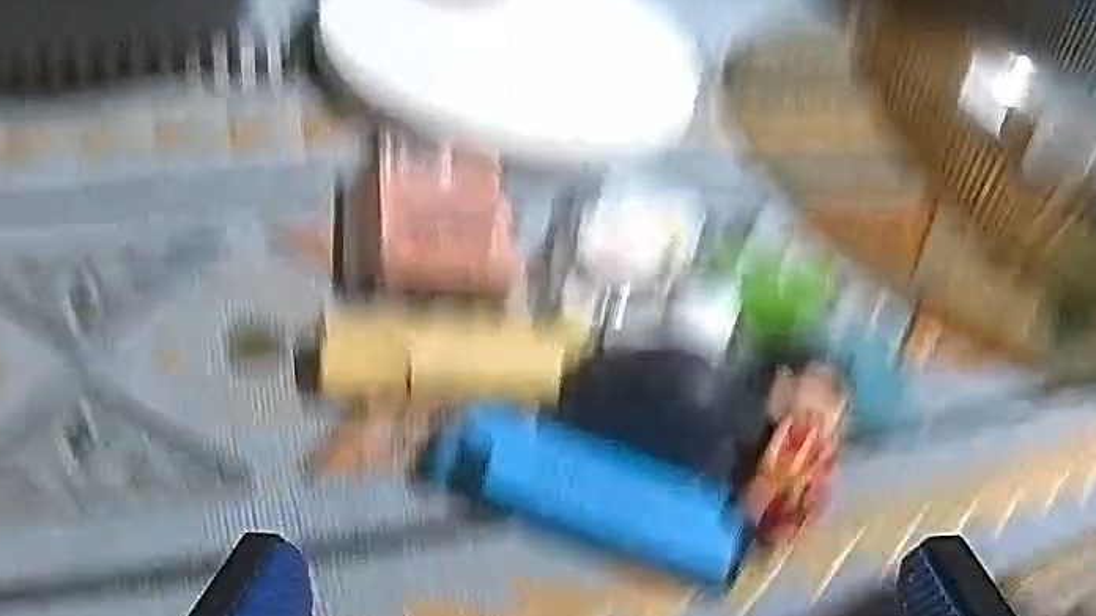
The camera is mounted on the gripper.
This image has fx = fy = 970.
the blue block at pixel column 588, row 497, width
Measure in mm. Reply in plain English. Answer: My estimate is 27 mm.
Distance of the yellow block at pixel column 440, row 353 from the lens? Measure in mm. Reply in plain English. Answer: Maybe 256 mm.
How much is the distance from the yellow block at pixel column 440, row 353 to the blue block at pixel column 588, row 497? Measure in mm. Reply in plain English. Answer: Just about 56 mm.
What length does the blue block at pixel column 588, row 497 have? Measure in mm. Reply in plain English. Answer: It's about 85 mm long.
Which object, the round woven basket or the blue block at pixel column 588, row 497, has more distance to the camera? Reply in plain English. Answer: the round woven basket
